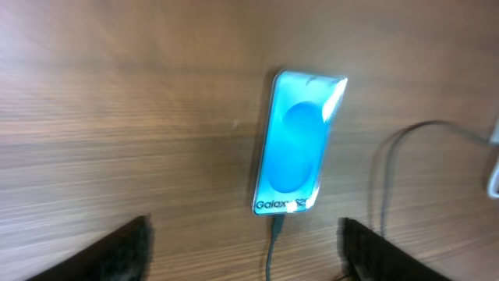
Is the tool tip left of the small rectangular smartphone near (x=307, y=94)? yes
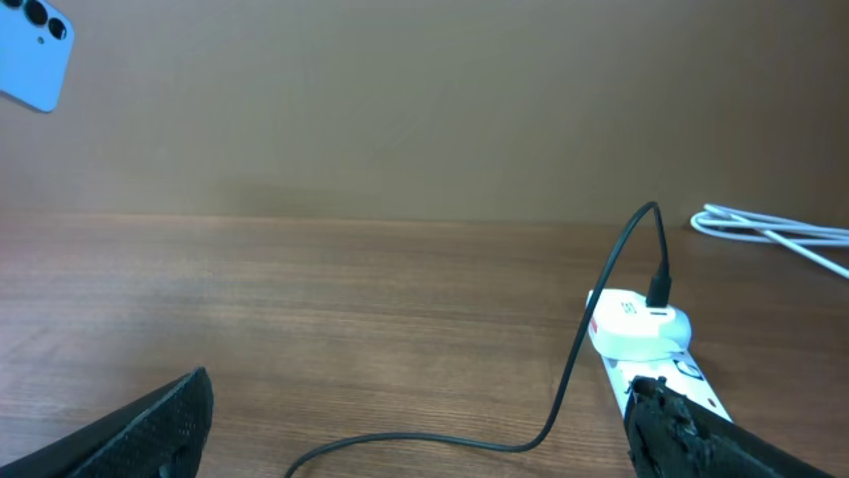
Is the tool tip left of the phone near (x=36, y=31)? no
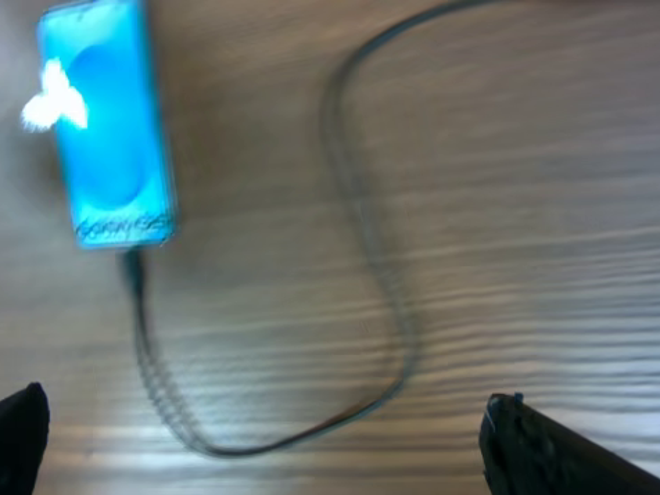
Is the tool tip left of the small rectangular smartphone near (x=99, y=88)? no
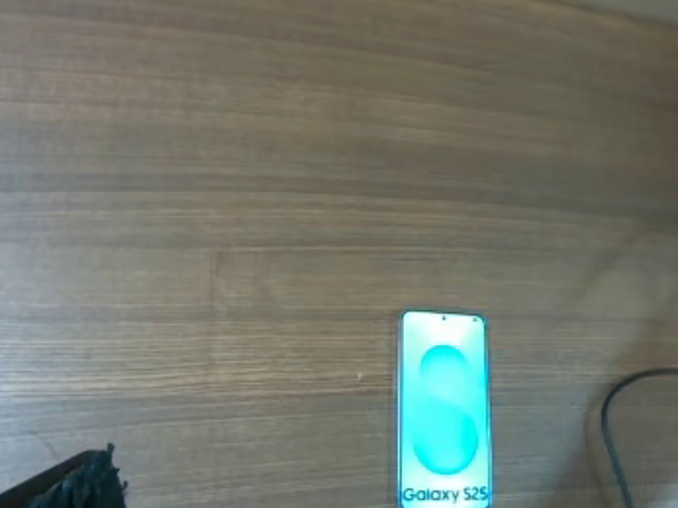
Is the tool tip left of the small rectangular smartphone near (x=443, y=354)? yes
